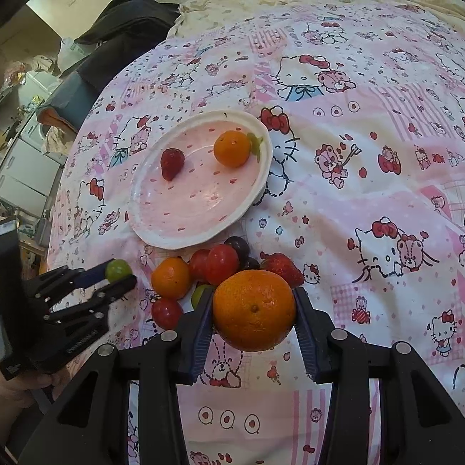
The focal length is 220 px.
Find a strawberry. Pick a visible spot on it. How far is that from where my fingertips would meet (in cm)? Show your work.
Where the fingertips would meet: at (255, 298), depth ≈ 12.9 cm
Strawberry: at (277, 264), depth ≈ 17.5 cm
Ahead = object depth - fingertip depth = 17.5 - 12.9 = 4.6 cm
Right of the fingertips ≈ 1.8 cm
Down from the fingertips ≈ -1.6 cm
Distance = √(ahead² + right² + down²) = √(4.6² + 1.8² + (-1.6)²) = 5.2 cm
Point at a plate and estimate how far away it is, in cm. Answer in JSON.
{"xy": [182, 212], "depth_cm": 25.7}
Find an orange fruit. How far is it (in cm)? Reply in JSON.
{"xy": [254, 302], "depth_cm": 9.3}
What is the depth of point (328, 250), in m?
0.17
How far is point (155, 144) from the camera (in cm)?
28.3
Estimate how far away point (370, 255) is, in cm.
15.4
